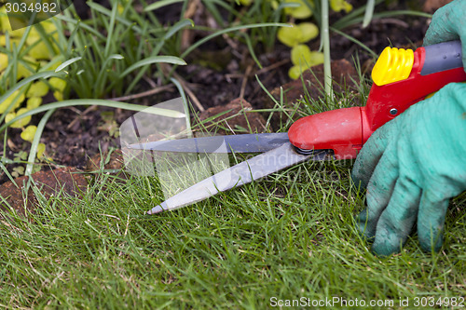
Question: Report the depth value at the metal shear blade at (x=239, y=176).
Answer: Approximately 52.7 centimeters.

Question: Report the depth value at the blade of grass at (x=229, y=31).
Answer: Approximately 63.8 centimeters.

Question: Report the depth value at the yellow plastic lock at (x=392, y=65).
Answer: Approximately 46.9 centimeters.

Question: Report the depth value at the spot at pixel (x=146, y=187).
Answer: Approximately 56.2 centimeters.

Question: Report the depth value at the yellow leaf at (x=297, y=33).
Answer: Approximately 68.3 centimeters.

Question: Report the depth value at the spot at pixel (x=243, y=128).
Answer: Approximately 60.2 centimeters.

